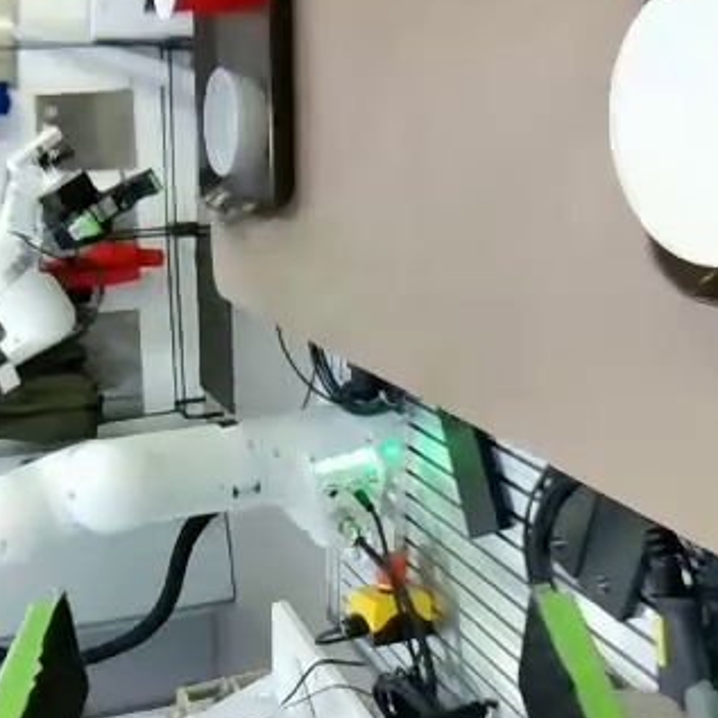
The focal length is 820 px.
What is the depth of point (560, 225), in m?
0.44
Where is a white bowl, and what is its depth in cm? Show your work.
Pixel: (236, 105)
Opposite edges: (235, 73), (235, 173)
Size in the image = 173 - 73 = 100 px
Real size ≈ 10.4 cm
Depth = focal length · real size / size in the image = 820 · 10.4 / 100 = 85.3 cm
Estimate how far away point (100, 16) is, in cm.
397.8
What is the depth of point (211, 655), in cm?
466.3
